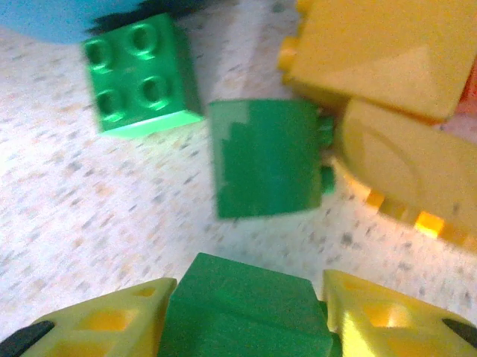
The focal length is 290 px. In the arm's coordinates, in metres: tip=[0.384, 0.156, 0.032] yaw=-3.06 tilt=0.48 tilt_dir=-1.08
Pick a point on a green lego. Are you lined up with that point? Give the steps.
Green lego: at (246, 312)
Spot straight below the gripper: (243, 289)
Offset right in the image ~ 0.004 m
Offset up in the image ~ 0.003 m
Image right, in the arm's axes = (cos(yaw), sin(yaw)) = (cos(-3.06), sin(-3.06)) = (-0.997, -0.082)
Image up, in the arm's axes = (-sin(yaw), cos(yaw)) = (0.082, -0.997)
Move = offset right * image right + offset up * image up = 0.004 * (-0.997, -0.082) + 0.003 * (0.082, -0.997) = (-0.004, -0.003) m
New position = tip + move = (0.384, 0.156) + (-0.004, -0.003) = (0.380, 0.153) m
Distance to move = sqrt((-0.004)**2 + (-0.003)**2) = 0.005 m
Lined up (within 0.02 m)? 0.005 < 0.02, so yes
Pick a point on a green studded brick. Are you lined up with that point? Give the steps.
Green studded brick: at (141, 74)
Spot straight below the gripper: (243, 289)
Offset right in the image ~ -0.031 m
Offset up in the image ~ 0.069 m
Image right, in the arm's axes = (cos(yaw), sin(yaw)) = (cos(-3.06), sin(-3.06)) = (-0.997, -0.082)
Image up, in the arm's axes = (-sin(yaw), cos(yaw)) = (0.082, -0.997)
Move = offset right * image right + offset up * image up = -0.031 * (-0.997, -0.082) + 0.069 * (0.082, -0.997) = (0.037, -0.066) m
New position = tip + move = (0.384, 0.156) + (0.037, -0.066) = (0.421, 0.090) m
Distance to move = sqrt(0.037**2 + (-0.066)**2) = 0.076 m
Lined up (within 0.02 m)? 0.076 >= 0.02, so no
